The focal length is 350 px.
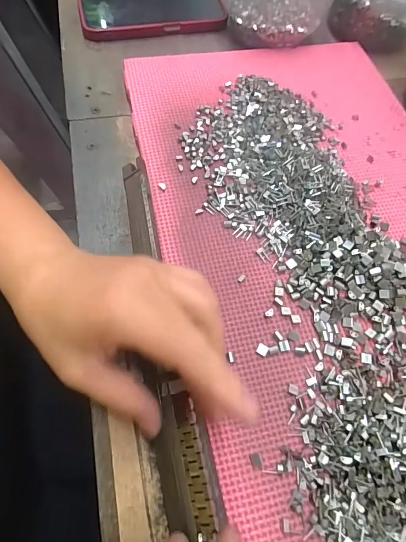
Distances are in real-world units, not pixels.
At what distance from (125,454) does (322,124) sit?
0.32 m

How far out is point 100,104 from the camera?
0.33 m

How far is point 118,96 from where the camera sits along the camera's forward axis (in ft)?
1.08

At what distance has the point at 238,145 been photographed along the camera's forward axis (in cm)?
29.9

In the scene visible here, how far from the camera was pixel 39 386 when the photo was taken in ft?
1.38

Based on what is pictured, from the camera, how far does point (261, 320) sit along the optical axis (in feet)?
0.81

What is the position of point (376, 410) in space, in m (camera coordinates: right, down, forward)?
(0.107, 0.084, 0.231)

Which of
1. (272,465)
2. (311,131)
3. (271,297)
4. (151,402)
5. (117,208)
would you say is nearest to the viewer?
(151,402)

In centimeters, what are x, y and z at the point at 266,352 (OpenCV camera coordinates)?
(4.1, 5.2, 23.8)

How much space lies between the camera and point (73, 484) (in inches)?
15.36

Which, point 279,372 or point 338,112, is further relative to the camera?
point 338,112

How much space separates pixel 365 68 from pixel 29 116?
0.58 meters

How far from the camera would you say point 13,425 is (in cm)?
40.0

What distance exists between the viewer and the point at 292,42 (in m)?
0.36

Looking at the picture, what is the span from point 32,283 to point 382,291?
9.15 inches

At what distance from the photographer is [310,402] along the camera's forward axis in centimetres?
23.1

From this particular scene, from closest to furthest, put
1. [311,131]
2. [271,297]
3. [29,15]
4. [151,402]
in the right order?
[151,402], [271,297], [311,131], [29,15]

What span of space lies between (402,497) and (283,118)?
278 millimetres

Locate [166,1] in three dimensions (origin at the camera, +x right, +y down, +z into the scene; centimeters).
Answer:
(-4.6, -33.6, 39.7)

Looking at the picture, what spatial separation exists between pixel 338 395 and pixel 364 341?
0.04m

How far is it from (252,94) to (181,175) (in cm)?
11.5

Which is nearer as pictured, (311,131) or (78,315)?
(78,315)

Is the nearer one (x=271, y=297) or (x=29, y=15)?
(x=271, y=297)
